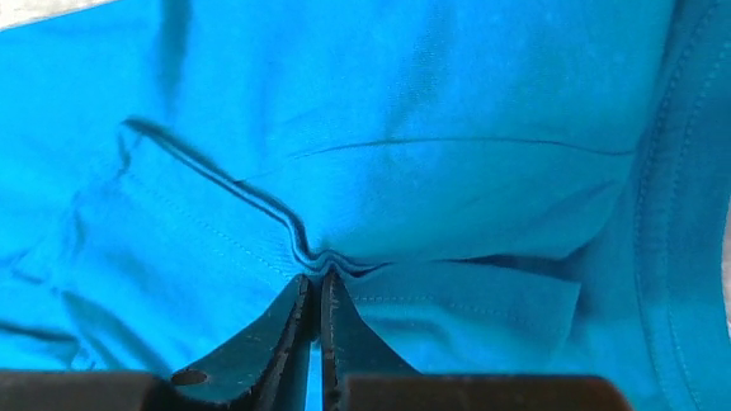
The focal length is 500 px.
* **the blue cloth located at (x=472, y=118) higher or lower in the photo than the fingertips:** Higher
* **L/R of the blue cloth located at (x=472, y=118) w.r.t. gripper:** Right
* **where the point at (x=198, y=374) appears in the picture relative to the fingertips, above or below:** Below
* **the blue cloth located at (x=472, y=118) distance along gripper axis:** 2.8 centimeters
